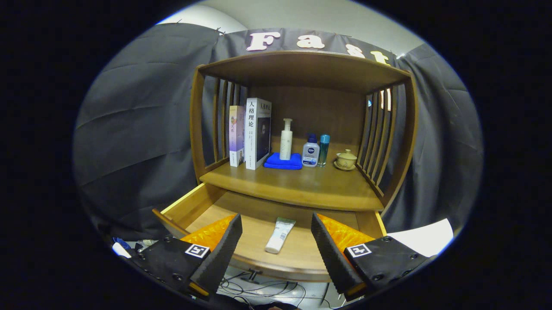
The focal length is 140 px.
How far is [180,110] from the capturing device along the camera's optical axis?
0.753m

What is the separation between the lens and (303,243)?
1.000 feet

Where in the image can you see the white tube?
[280, 234]

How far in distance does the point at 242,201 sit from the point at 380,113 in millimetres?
600

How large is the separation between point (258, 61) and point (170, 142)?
844 mm

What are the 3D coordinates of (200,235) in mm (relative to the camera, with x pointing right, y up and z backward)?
(-65, -70, -87)

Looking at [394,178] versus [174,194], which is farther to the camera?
[174,194]

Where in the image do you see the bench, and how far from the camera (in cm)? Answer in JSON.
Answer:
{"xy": [297, 187], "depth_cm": 37.8}

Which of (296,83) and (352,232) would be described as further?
(296,83)

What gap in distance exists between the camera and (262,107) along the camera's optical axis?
0.450 meters

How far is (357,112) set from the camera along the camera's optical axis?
514 millimetres

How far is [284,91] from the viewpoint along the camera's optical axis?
0.556m

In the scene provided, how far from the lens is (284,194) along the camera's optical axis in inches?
13.45

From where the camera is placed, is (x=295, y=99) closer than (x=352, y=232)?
No

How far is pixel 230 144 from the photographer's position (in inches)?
18.15

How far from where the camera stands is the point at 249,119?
420 mm

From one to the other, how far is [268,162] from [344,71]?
0.421 m

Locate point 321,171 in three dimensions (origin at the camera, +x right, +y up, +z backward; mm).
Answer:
(151, -43, -494)

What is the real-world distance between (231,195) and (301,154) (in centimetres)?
35.8

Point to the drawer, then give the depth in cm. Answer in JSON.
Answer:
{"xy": [207, 206], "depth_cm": 39.2}
